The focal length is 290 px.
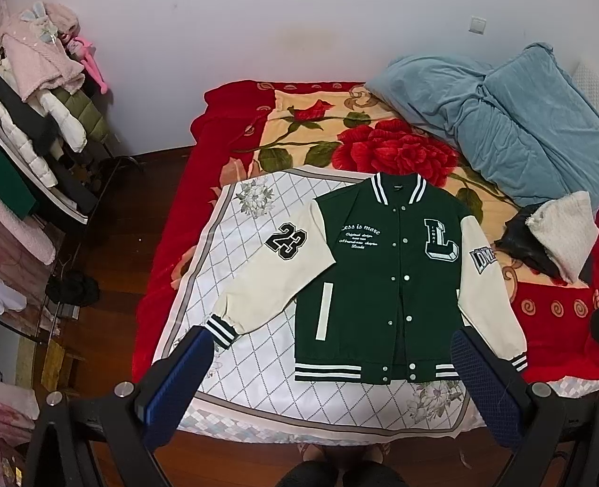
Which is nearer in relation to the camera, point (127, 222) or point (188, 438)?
point (188, 438)

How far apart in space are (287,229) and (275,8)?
1.053m

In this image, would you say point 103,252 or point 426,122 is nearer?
point 426,122

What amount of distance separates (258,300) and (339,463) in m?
0.753

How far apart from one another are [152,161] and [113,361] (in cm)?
136.5

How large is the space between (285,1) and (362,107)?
65.3 centimetres

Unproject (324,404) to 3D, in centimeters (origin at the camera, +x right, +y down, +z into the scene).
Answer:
(5.4, 40.0, 63.1)

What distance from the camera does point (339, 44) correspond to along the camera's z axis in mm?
1156

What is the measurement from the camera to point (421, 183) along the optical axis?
945mm

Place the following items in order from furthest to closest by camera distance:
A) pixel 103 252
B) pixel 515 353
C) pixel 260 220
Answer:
pixel 103 252
pixel 260 220
pixel 515 353

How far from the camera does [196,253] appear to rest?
87.3 cm

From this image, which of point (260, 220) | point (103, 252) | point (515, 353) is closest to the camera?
point (515, 353)

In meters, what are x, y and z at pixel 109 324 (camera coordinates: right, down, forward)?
(-1.045, 0.432, 1.265)

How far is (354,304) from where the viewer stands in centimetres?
76.5

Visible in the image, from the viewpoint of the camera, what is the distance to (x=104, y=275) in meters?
1.420

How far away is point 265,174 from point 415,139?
0.630m

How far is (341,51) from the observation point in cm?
119.0

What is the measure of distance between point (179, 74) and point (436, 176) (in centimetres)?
143.2

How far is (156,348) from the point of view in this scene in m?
0.705

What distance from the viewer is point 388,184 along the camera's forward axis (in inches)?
37.61

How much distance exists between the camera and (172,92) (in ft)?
4.625

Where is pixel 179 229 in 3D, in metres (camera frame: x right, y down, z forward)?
(-0.412, -0.046, 0.924)

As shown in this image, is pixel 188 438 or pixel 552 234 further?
pixel 188 438
